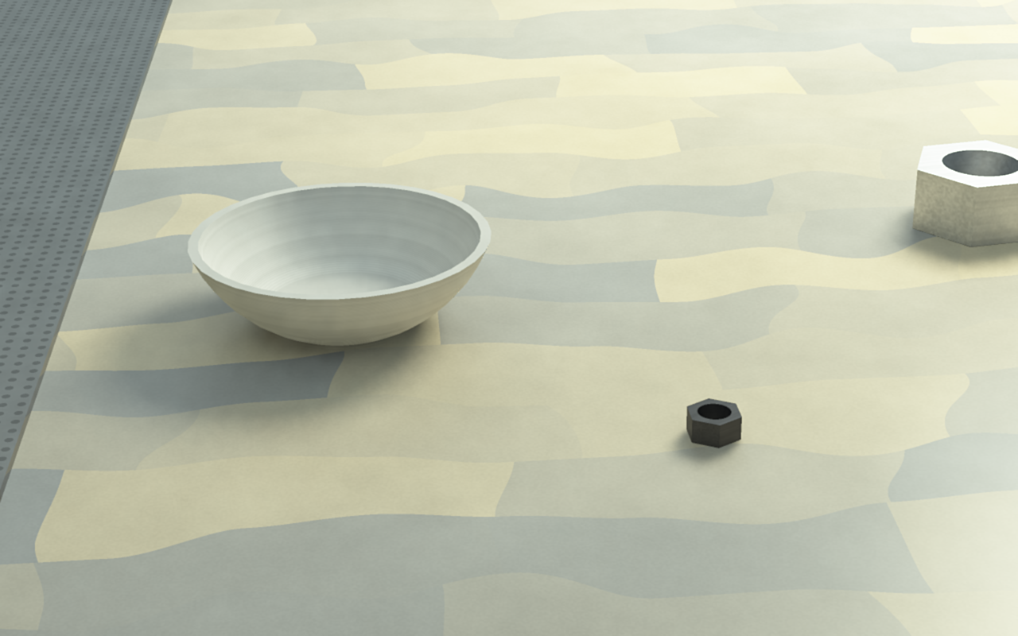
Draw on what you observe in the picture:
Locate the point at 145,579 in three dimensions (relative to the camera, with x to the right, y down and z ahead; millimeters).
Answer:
(-82, 59, 420)

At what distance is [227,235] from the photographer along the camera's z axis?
0.551 meters

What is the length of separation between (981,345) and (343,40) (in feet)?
1.204

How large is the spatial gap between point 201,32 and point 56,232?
2000 millimetres

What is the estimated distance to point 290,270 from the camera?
0.562 meters

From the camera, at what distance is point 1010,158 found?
60.3 centimetres

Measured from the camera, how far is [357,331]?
51.0 centimetres

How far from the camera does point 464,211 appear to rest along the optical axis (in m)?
0.553

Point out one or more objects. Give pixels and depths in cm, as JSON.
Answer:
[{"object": "nut", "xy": [968, 193], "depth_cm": 58.1}]

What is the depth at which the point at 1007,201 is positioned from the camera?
0.583 metres

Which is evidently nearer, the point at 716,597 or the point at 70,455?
the point at 716,597

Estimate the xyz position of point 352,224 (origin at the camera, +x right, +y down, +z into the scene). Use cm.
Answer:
(-4.8, -2.9, 57.2)

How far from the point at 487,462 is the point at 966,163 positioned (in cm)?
22.9

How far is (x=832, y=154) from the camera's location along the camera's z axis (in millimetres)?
665

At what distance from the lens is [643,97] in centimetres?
72.6

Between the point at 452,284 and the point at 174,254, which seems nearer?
the point at 452,284

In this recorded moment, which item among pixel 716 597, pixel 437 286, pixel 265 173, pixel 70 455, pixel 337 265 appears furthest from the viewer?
pixel 265 173

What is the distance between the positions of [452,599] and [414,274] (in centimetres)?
16.6
